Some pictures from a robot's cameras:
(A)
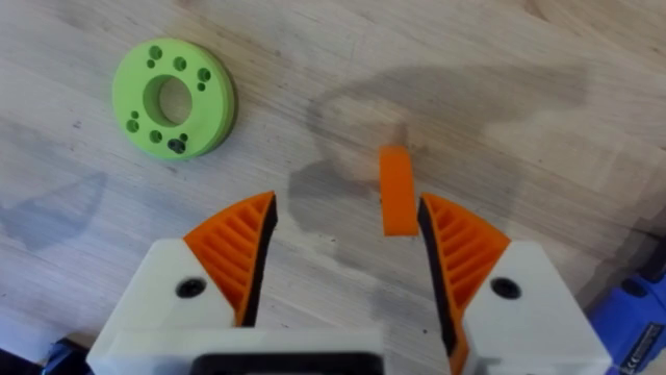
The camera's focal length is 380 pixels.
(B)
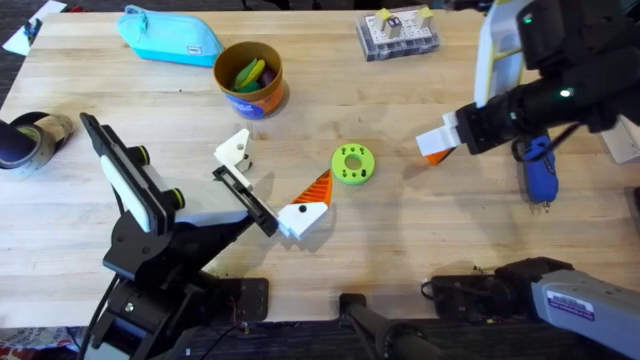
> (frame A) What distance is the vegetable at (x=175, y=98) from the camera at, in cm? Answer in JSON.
{"result_cm": 29.8}
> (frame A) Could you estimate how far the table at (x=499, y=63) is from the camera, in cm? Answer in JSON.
{"result_cm": 27.5}
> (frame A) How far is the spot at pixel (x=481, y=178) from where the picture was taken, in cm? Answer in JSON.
{"result_cm": 29.5}
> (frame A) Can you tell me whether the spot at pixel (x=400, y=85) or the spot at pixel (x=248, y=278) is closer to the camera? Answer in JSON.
{"result": "spot at pixel (x=248, y=278)"}
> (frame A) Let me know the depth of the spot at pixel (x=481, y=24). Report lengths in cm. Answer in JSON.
{"result_cm": 27.0}
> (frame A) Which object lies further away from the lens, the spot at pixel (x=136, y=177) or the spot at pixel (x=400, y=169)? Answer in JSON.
{"result": "spot at pixel (x=136, y=177)"}
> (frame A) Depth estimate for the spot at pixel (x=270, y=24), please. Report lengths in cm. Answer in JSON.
{"result_cm": 28.1}
